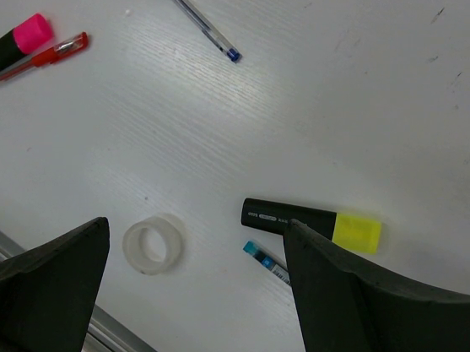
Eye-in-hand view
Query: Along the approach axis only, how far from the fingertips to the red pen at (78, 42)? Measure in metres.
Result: 0.216 metres
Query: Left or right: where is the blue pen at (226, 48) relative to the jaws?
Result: right
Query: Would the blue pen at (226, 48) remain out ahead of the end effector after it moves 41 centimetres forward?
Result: no
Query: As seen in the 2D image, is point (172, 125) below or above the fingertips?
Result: above
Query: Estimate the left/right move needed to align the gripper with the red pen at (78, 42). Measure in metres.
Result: left by 0.117 metres
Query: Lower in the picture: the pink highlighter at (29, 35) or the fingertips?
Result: the fingertips
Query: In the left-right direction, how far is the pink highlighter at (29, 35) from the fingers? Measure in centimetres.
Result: left by 16.6 centimetres
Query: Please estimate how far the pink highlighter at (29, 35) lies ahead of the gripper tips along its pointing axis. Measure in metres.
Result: 0.226 metres
